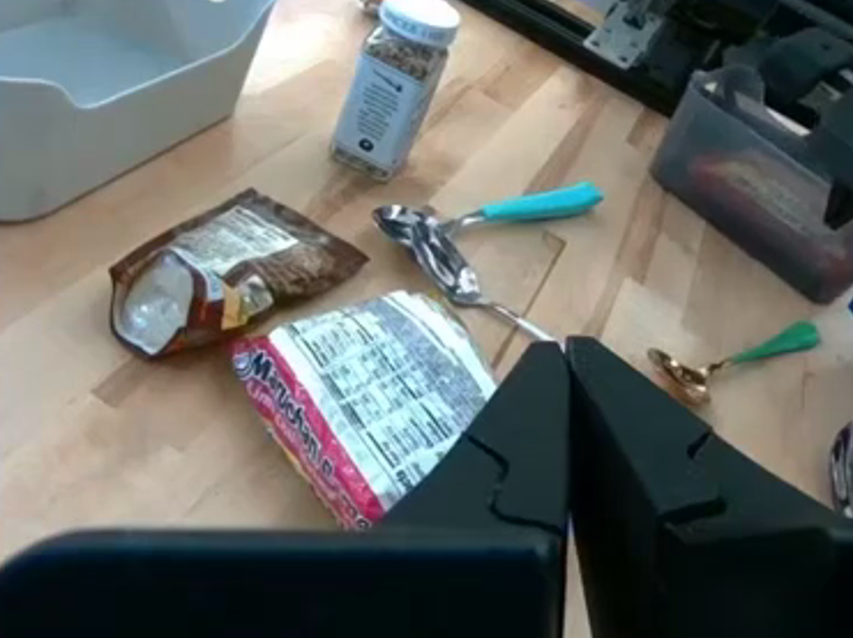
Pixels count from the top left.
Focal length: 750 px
Q1. If a perception system reported the small bottle seen at (404, 49)'s side relative to the gripper in the camera view without error, which side would it report, left or right?
A1. left

Q2. Someone named the side of the brown packet seen at (245, 259) that the small bottle seen at (404, 49) is on and got it wrong. Which side did they name, right or left?
A2. left

Q3. Cropping away the half of the image without the brown packet seen at (245, 259), which half would be kept, right or left?
A3. left

